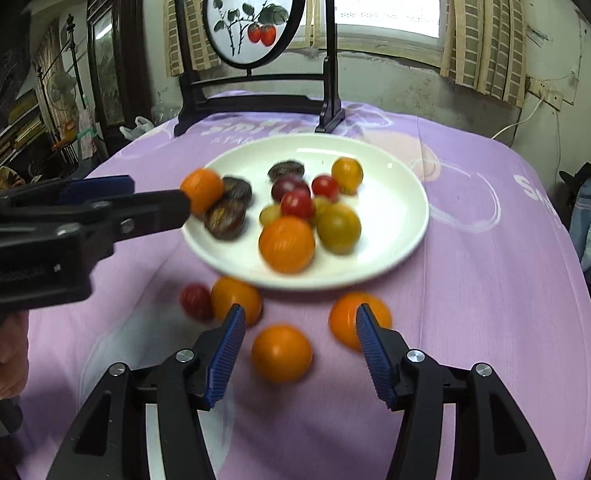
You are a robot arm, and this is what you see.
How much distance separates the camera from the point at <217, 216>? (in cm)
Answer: 21.6 cm.
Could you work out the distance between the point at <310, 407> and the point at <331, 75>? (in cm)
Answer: 44.3 cm.
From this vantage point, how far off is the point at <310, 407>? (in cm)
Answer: 13.0 cm.
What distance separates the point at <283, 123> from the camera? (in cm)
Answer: 43.8 cm.
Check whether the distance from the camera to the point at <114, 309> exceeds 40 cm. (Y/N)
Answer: N.
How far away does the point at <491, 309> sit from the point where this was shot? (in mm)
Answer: 154 mm.
